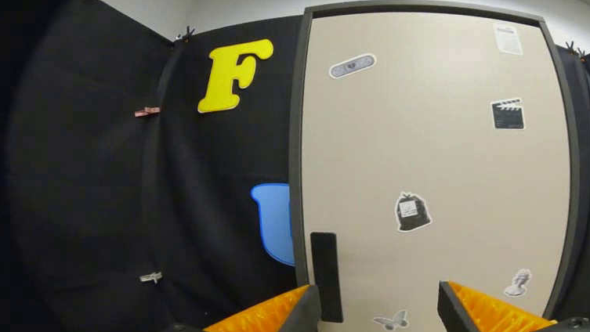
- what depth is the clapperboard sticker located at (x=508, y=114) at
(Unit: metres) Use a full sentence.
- The range from the camera to the clapperboard sticker located at (x=508, y=114) is 0.218 metres.
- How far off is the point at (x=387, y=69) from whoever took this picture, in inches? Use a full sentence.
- In this image, the depth of the point at (x=387, y=69) is roughly 11.0 inches.
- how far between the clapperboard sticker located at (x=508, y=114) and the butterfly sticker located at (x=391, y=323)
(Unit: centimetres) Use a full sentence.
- The segment joining the clapperboard sticker located at (x=508, y=114) and the butterfly sticker located at (x=391, y=323) has a length of 35.2 centimetres.
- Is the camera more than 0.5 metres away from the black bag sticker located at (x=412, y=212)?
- Nope.
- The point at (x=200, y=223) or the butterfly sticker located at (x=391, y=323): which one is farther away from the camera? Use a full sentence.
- Comparing the butterfly sticker located at (x=391, y=323) and the point at (x=200, y=223), the more distant object is the point at (x=200, y=223).
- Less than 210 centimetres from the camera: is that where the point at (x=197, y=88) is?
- Yep.
